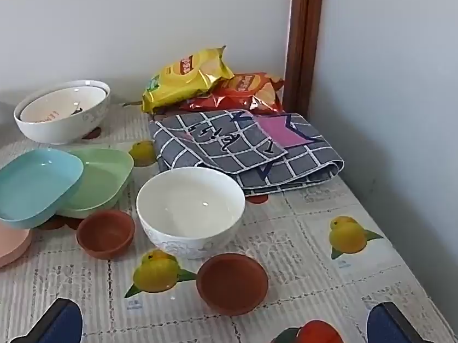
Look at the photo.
Operator: If a report wrongly lists one of the white bowl near x=189, y=210 or the brown clay dish near x=232, y=282 as the larger, which one does it list?
Robot: The brown clay dish
Operator: If one were laid flat on top of the other, which could completely hide the other from above, the white bowl near x=189, y=210 or the brown clay dish near x=232, y=282?
Robot: The white bowl
